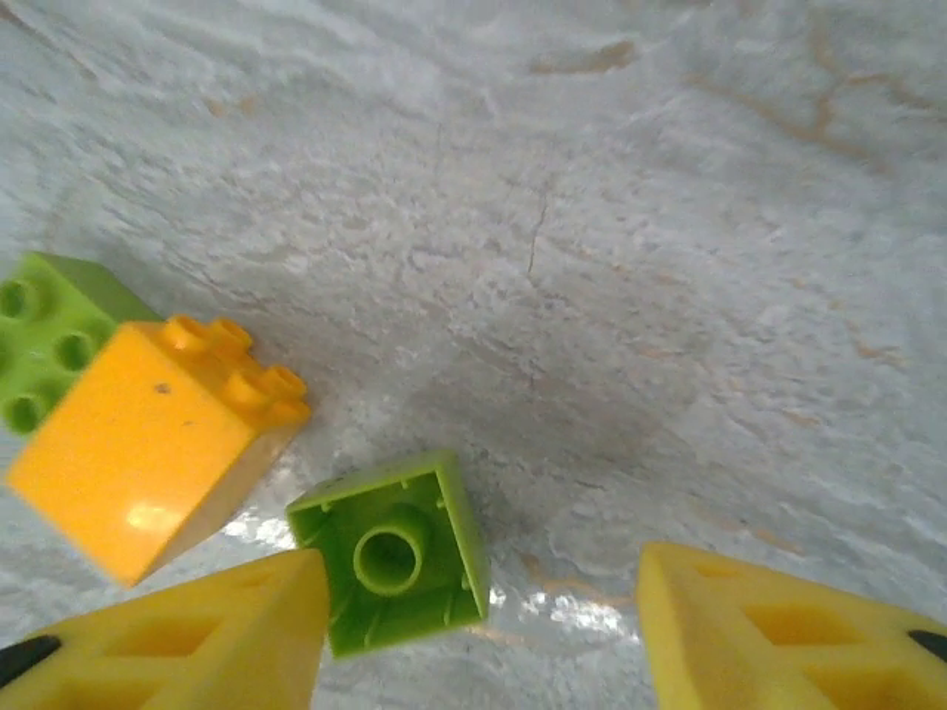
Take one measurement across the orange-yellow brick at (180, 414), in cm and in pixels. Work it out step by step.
Actual size ≈ 5.2 cm
Edge pixels: (77, 545), (246, 332)
Size in the image = √((246 - 77)² + (545 - 332)²) = 272 px
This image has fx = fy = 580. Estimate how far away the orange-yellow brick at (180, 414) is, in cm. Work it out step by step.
Distance from the camera = focal length × actual size / size in the image = 580 × 5.2 / 272 = 11.1 cm
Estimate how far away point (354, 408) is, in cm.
13.3
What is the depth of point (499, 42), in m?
0.128
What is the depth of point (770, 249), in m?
0.126
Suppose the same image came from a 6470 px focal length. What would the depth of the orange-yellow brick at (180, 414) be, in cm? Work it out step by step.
Distance from the camera = focal length × actual size / size in the image = 6470 × 5.2 / 272 = 123.7 cm
